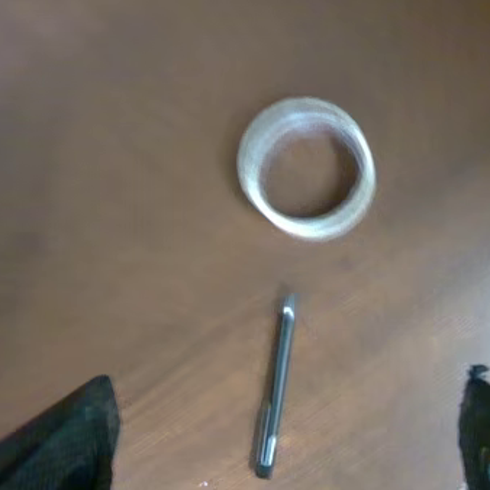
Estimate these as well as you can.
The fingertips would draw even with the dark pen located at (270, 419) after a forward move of 196 millimeters.
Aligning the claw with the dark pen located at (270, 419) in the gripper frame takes 17 millimeters to the left and 214 millimeters down.
